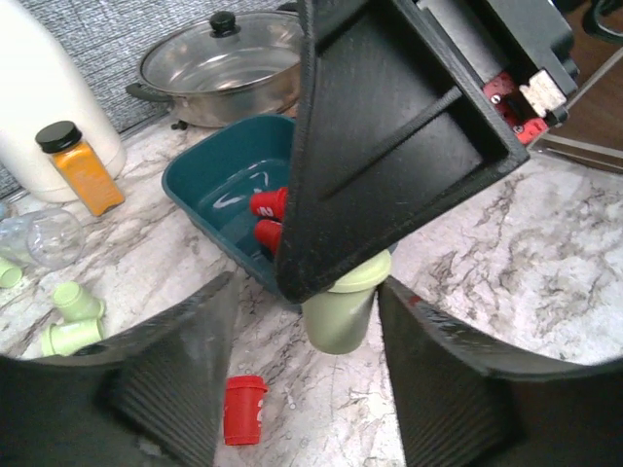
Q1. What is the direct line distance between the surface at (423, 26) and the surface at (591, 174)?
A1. Best guess: 42.8cm.

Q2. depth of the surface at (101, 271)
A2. I'd say 40.4cm.

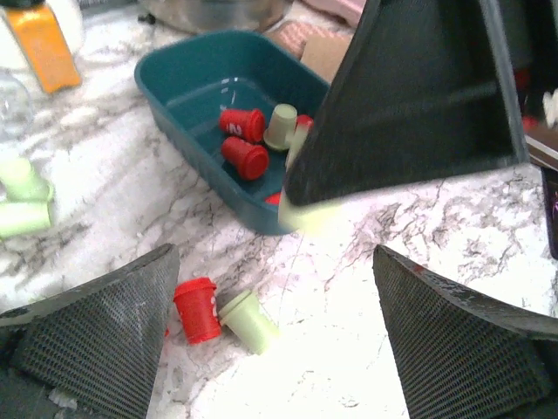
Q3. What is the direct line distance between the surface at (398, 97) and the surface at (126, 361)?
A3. Best guess: 11.7cm.

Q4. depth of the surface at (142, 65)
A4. I'd say 33.7cm.

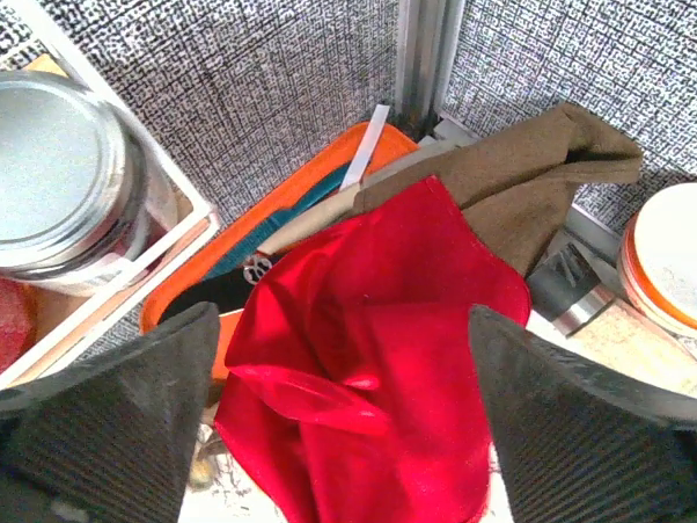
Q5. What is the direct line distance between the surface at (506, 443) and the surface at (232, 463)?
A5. Best guess: 29.9cm.

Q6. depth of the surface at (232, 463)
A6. I'd say 35.6cm.

